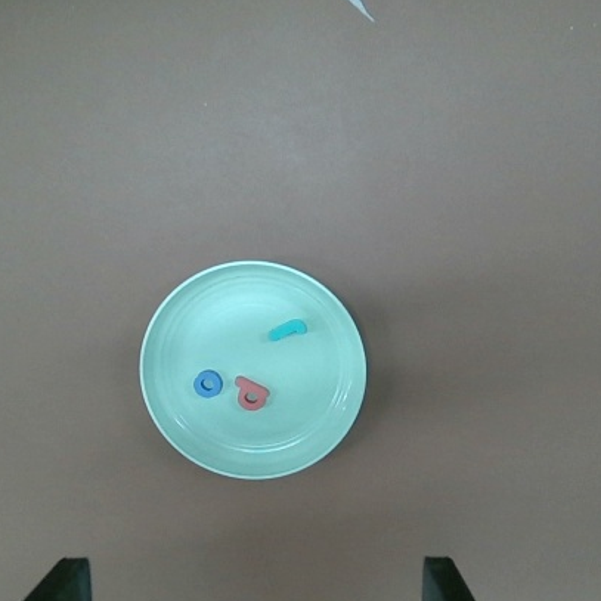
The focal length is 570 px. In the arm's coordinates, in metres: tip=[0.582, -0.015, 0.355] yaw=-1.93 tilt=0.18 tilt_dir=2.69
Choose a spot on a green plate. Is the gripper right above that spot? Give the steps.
Green plate: at (257, 322)
Going straight down, the gripper lands at: (288, 318)
Error right in the image ≈ -0.028 m
Error up in the image ≈ -0.003 m
Image right, in the arm's axes = (cos(yaw), sin(yaw)) = (cos(-1.93), sin(-1.93)) = (-0.352, -0.936)
Image up, in the arm's axes = (-sin(yaw), cos(yaw)) = (0.936, -0.352)
Move = error right × image right + error up × image up = -0.028 × (-0.352, -0.936) + (-0.003) × (0.936, -0.352) = (0.007, 0.027) m
New position = tip + move = (0.582, -0.015) + (0.007, 0.027) = (0.589, 0.012) m
Length of the move = √(0.007² + 0.027²) = 0.028 m
Lined up (within 0.02 m)? 0.028 ≥ 0.02, so no
